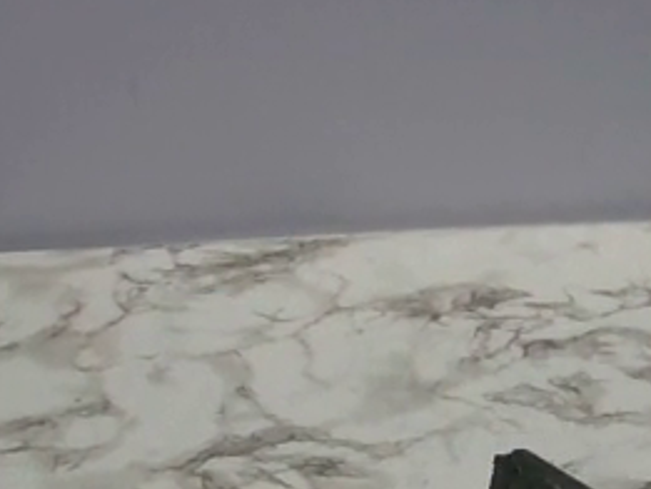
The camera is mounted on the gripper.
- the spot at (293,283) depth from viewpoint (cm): 69
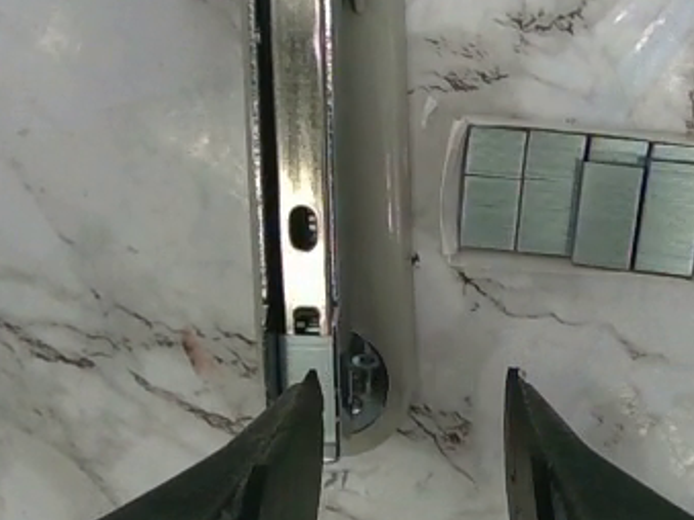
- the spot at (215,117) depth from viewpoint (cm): 19
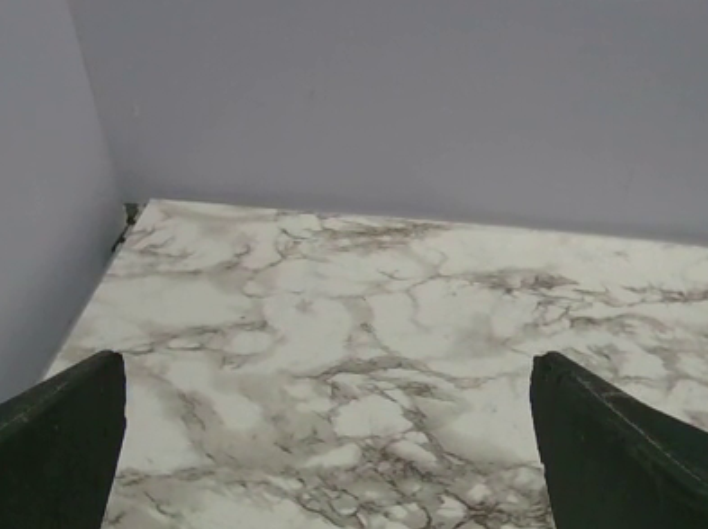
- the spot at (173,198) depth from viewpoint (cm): 76
